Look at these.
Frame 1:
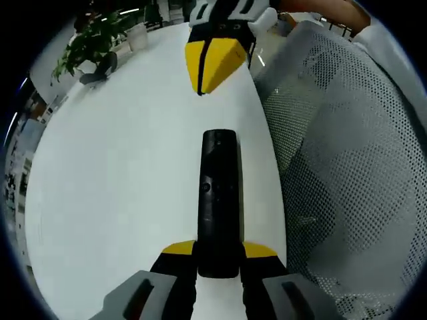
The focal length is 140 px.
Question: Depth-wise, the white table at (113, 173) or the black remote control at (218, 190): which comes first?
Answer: Going with the black remote control.

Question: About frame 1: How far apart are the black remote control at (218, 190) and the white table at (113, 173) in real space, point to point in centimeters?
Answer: Close to 16 centimetres.

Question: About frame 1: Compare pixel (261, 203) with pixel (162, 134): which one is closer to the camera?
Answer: Pixel (261, 203) is nearer.

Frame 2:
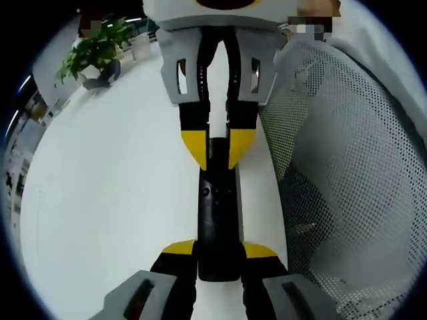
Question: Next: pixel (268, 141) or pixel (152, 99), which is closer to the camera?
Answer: That's pixel (268, 141).

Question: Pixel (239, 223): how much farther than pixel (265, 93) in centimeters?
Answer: Pixel (239, 223) sits 4 centimetres further back.

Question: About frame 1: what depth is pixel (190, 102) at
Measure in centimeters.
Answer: It's roughly 20 centimetres from the lens.

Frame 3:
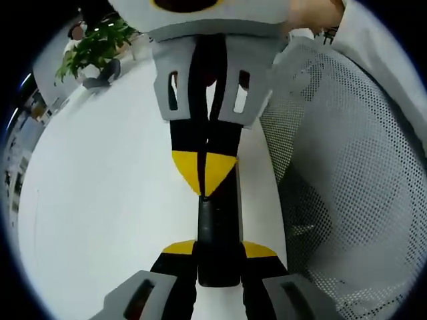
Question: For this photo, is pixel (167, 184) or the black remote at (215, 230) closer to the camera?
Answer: It's the black remote at (215, 230).

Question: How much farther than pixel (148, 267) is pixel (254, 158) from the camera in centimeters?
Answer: It's 7 centimetres deeper.

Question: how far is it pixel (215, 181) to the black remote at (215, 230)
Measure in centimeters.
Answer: It comes to 5 centimetres.

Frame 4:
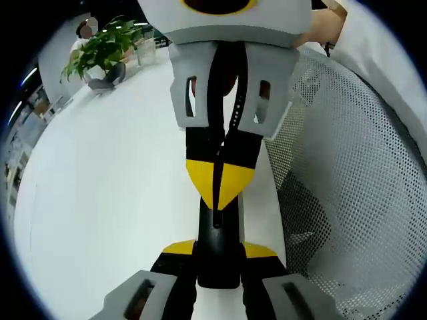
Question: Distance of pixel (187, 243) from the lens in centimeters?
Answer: The camera is 10 centimetres from pixel (187, 243).

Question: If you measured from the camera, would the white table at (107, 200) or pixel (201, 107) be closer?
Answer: Going with pixel (201, 107).

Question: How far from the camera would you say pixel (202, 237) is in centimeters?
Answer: Close to 12 centimetres.

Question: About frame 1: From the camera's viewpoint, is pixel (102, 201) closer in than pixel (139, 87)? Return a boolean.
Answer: true

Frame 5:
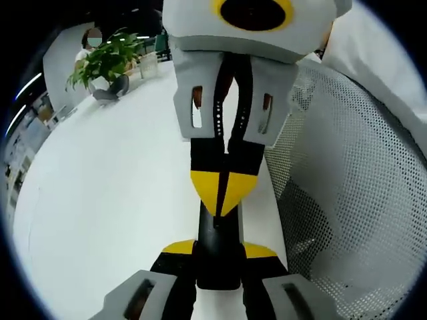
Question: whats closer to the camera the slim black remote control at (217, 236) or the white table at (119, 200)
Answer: Pretty sure it's the slim black remote control.

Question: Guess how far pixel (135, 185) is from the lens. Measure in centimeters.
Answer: 17 centimetres, roughly.

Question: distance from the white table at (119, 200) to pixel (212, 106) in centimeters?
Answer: Roughly 17 centimetres.

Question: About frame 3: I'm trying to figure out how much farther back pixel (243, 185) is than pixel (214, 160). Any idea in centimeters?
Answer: By about 5 centimetres.

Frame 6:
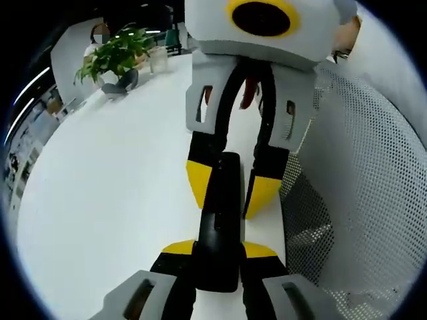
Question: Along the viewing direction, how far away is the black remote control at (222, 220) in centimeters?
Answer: Roughly 14 centimetres.

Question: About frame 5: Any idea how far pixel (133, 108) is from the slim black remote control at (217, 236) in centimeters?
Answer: About 39 centimetres, straight-line.

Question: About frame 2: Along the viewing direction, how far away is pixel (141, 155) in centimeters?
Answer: 18 centimetres or so.

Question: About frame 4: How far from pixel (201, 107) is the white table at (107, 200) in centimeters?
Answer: Roughly 17 centimetres.

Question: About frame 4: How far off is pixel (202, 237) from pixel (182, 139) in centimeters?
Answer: ~14 centimetres

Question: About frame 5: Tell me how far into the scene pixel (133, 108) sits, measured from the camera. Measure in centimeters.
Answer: 31 centimetres.

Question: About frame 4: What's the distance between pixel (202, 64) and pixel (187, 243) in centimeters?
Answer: It's about 13 centimetres.

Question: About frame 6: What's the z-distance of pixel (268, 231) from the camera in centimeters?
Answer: Roughly 14 centimetres.

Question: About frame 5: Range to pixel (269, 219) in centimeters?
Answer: 15 centimetres.

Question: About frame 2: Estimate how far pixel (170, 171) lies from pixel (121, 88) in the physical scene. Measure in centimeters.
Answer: They're about 36 centimetres apart.

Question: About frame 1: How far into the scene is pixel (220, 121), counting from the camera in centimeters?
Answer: It's about 19 centimetres away.

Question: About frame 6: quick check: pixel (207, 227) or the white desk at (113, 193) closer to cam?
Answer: Pixel (207, 227) sits closer.

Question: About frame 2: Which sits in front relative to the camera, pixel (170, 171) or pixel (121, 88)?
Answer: That would be pixel (170, 171).

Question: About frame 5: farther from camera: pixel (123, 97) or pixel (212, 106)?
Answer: I'd go with pixel (123, 97).

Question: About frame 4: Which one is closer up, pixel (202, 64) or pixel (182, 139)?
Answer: It's pixel (202, 64).

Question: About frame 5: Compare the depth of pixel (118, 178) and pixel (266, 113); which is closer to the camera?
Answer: Pixel (266, 113) is closer.

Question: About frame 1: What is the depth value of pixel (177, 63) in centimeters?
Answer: Maybe 26 centimetres.

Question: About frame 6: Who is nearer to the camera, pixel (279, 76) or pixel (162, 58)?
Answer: Going with pixel (279, 76).

